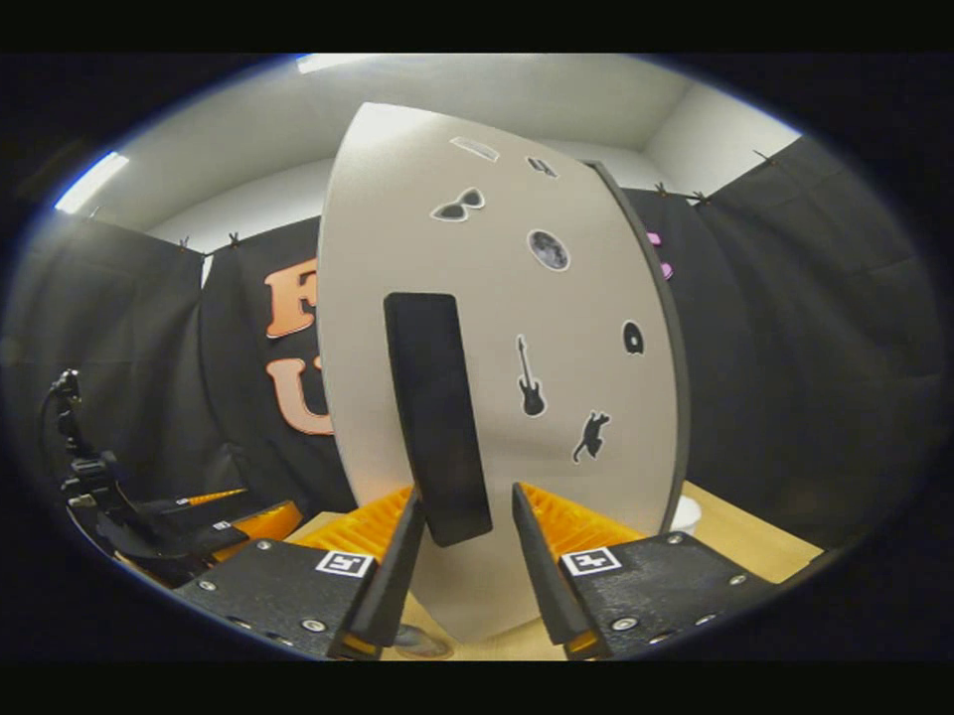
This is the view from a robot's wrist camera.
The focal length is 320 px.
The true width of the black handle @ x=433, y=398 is 29 mm.
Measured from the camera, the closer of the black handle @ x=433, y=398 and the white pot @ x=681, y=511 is the black handle.
